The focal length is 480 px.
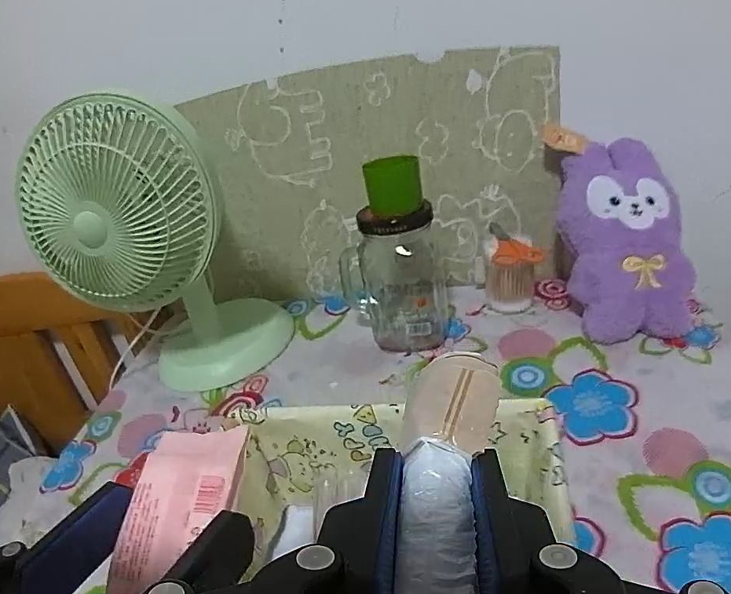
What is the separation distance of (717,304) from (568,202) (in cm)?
30.3

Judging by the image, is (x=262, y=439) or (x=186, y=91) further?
(x=186, y=91)

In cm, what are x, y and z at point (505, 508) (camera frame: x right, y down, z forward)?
(2.7, 4.2, 8.6)

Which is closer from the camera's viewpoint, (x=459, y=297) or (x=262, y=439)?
(x=262, y=439)

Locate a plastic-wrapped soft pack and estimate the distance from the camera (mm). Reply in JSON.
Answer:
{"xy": [440, 536], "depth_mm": 89}

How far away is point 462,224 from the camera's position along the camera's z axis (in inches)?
21.97

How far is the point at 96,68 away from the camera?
20.48 inches

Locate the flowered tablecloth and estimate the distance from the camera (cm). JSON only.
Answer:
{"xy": [672, 450], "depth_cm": 29.5}

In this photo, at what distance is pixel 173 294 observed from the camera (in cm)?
43.6

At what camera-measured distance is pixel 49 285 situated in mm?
654

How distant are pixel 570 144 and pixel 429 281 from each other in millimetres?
217

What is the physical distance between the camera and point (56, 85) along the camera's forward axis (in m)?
0.534

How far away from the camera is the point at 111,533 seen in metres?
0.123

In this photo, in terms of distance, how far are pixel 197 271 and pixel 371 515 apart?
1.232 ft

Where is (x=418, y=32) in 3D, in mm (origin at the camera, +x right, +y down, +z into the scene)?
(47, -285, 462)

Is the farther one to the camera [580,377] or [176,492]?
[580,377]

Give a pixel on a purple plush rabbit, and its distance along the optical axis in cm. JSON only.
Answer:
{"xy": [629, 242], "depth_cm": 40.6}

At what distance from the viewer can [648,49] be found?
41.5cm

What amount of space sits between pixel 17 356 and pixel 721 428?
1.061 m

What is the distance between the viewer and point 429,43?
1.529ft

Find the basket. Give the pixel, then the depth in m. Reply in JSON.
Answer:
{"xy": [349, 434], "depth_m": 0.272}
